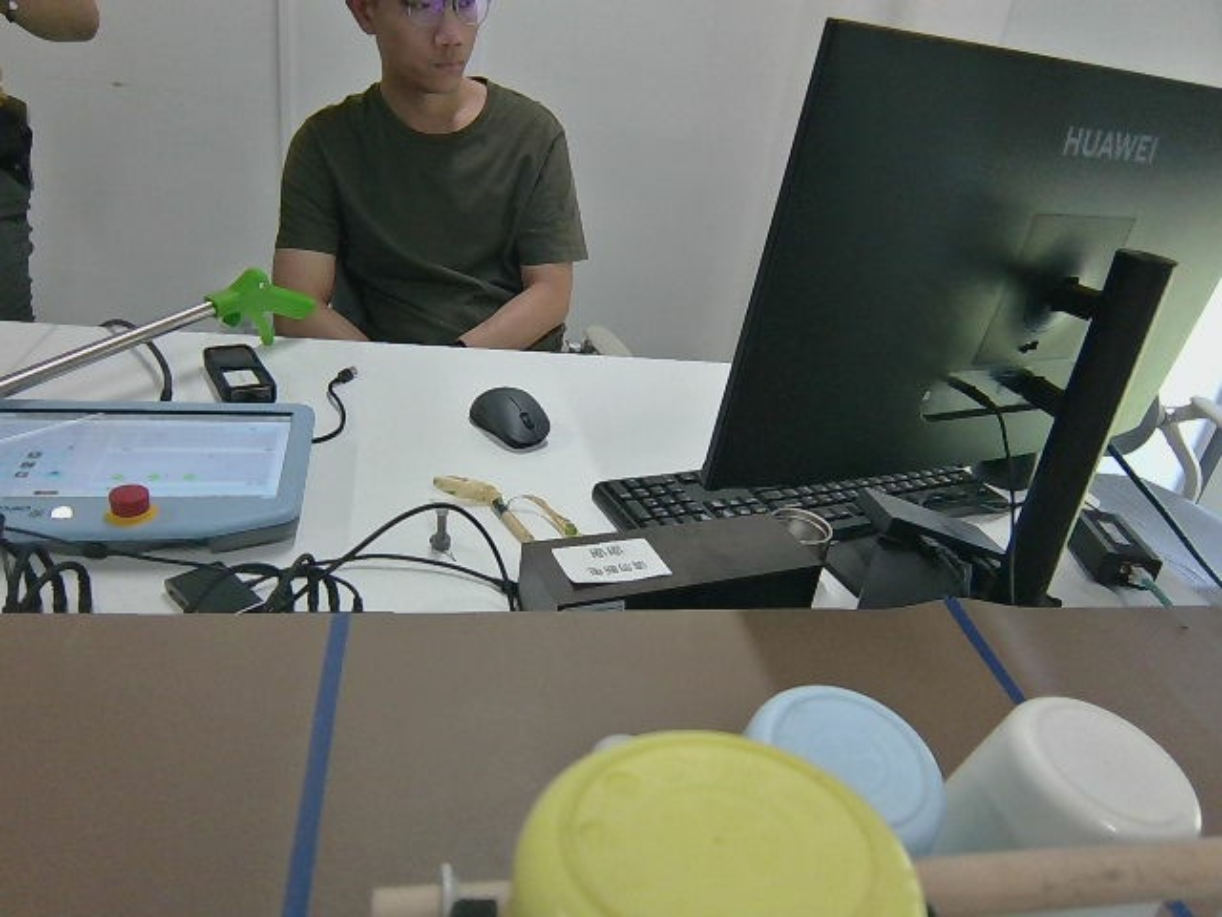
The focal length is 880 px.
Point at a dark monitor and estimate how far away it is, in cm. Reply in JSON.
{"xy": [965, 176], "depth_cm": 57.9}
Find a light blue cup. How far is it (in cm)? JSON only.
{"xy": [833, 726], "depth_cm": 25.8}
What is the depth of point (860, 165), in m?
0.541
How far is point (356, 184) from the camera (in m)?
1.357
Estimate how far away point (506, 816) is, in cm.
40.8
